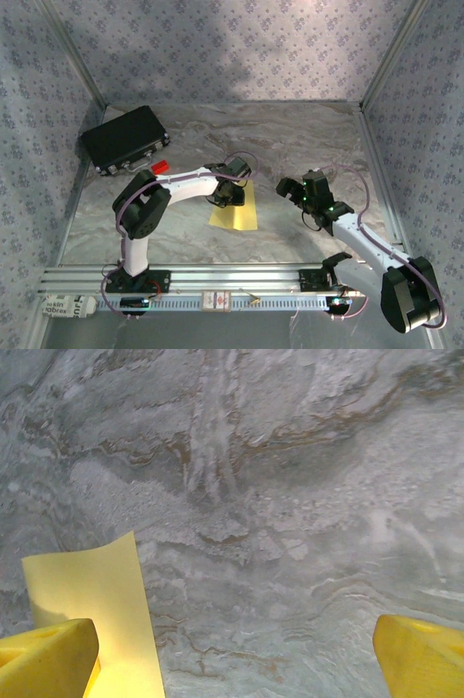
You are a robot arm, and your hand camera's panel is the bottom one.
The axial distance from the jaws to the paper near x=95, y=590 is 13.8 cm.
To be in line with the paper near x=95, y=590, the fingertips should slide 12.6 cm left.
